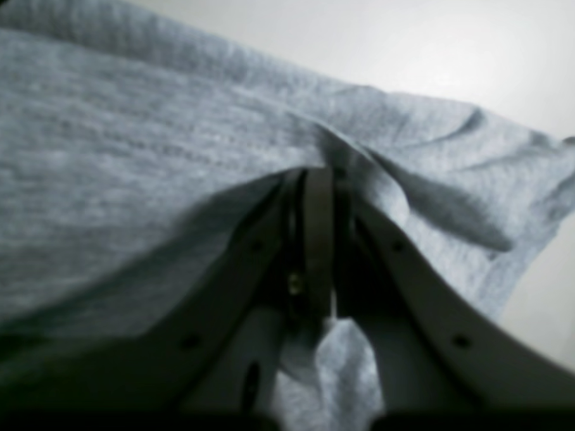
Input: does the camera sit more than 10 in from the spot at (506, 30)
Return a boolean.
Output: false
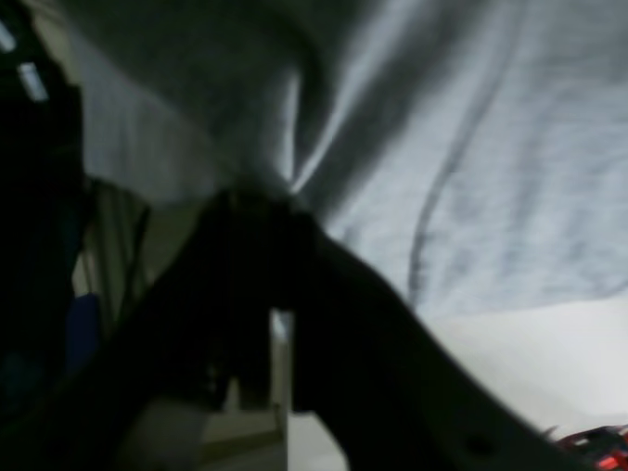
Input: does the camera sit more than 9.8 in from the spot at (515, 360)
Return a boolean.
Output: true
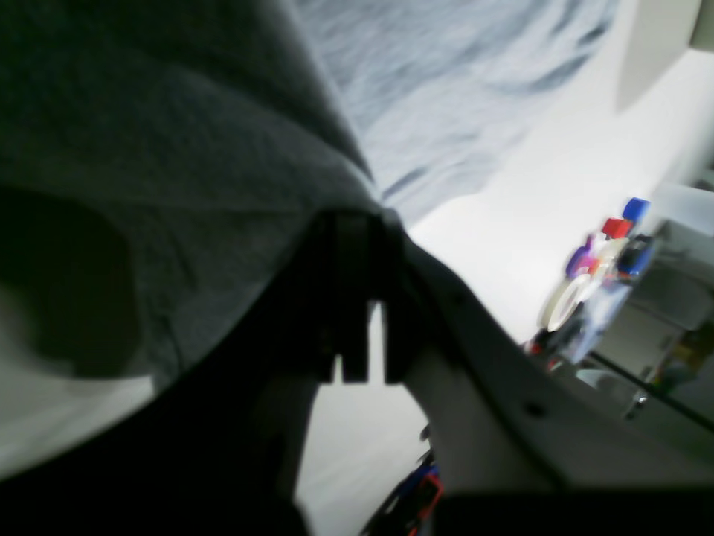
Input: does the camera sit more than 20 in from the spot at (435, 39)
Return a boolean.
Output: false
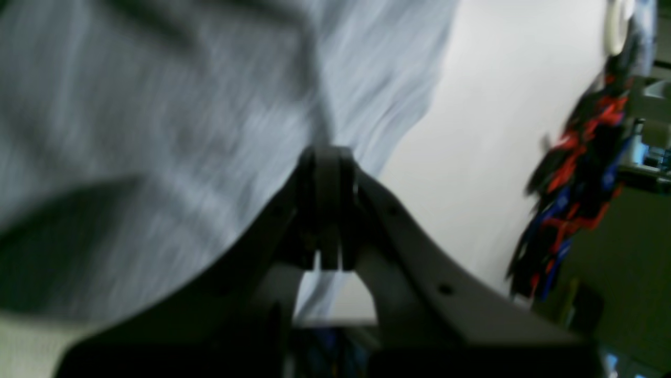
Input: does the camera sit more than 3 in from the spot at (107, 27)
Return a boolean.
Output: true
